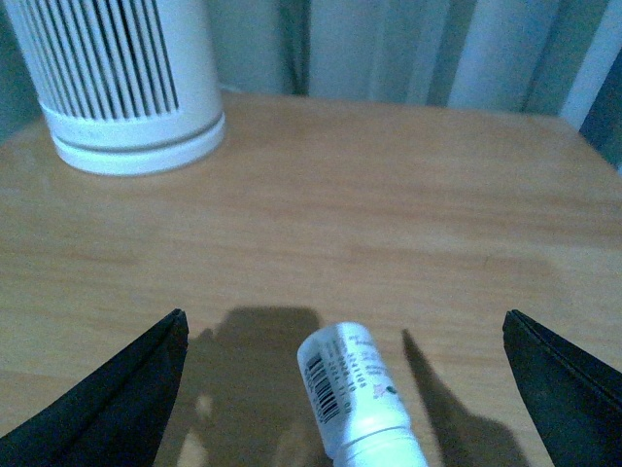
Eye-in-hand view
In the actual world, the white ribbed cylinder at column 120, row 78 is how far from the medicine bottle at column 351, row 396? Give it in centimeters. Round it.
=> 22 centimetres.
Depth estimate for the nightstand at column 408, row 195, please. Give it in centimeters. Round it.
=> 25 centimetres.
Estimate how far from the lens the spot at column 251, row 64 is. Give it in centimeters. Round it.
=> 43 centimetres.
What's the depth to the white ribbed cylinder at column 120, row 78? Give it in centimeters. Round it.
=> 22 centimetres.
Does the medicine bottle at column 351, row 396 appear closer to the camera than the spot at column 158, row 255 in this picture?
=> Yes.
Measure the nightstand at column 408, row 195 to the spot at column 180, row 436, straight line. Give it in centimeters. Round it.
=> 19 centimetres.
